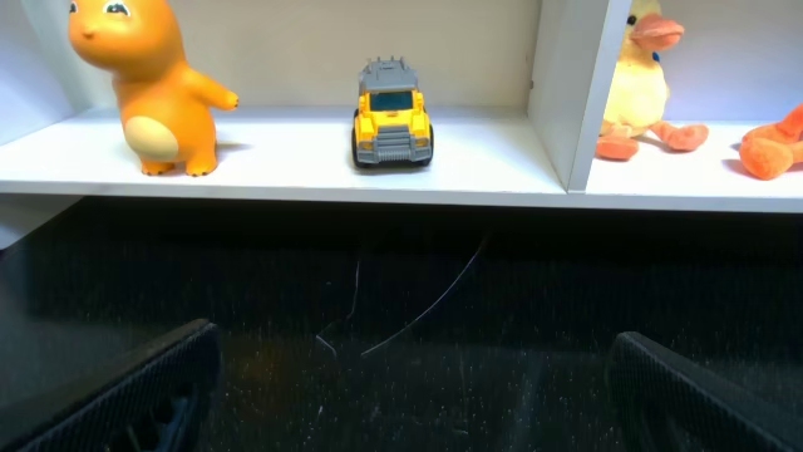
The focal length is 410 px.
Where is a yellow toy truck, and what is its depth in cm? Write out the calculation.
Location: (392, 133)
Opposite edges: (356, 112), (426, 111)
Size in pixels = sqrt((426 - 356)^2 + (112 - 111)^2) = 70 px
True size: about 5.3 cm
Distance from the camera = focal length * true size / size in pixels = 410 * 5.3 / 70 = 31.0 cm
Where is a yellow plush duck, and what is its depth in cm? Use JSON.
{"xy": [640, 89], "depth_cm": 32.4}
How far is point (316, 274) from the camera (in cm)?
36.0
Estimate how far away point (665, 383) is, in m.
0.08
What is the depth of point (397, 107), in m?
0.30
